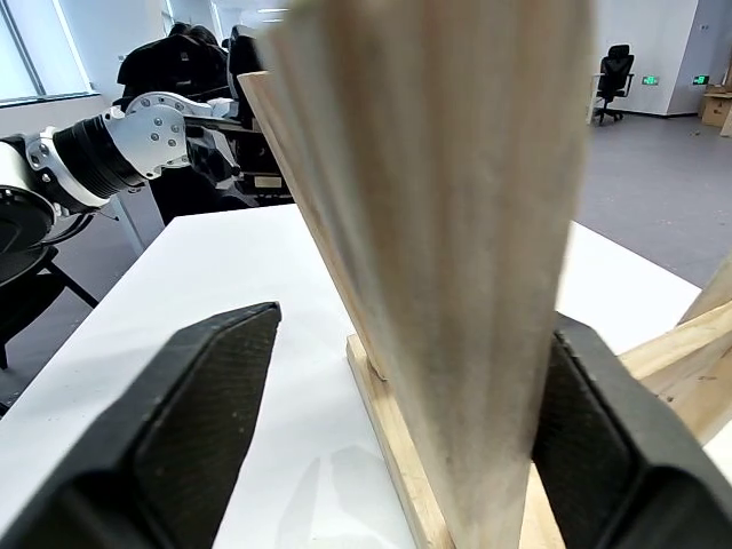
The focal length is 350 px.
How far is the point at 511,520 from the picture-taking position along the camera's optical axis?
0.10 meters

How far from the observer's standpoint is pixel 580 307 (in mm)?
379

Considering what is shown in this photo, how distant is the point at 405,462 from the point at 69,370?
36.0cm

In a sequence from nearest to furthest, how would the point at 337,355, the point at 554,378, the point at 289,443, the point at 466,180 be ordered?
1. the point at 466,180
2. the point at 554,378
3. the point at 289,443
4. the point at 337,355

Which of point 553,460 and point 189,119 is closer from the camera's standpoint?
point 553,460

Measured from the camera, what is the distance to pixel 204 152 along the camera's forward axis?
0.30 metres

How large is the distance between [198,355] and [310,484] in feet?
0.69

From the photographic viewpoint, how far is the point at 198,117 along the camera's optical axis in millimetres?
291

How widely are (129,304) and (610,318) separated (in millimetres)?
580

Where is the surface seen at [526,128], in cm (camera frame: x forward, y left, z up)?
(4.1, -1.8, 1.9)

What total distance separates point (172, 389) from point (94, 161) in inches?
14.11

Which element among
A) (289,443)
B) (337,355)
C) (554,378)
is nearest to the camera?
(554,378)

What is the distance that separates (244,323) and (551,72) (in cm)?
7.3

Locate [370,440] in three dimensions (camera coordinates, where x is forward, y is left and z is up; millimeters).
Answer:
(260, 6, -112)

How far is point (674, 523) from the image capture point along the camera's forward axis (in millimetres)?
46

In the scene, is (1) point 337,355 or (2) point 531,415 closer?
(2) point 531,415

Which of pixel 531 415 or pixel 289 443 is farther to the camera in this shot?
pixel 289 443

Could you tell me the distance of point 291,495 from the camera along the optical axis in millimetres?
231

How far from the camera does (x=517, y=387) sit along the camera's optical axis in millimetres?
64

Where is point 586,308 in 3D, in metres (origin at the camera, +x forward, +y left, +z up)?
(0.376, -0.225, -0.018)

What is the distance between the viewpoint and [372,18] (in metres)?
0.04

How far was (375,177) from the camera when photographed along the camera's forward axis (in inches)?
1.76

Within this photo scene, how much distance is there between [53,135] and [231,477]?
392 mm
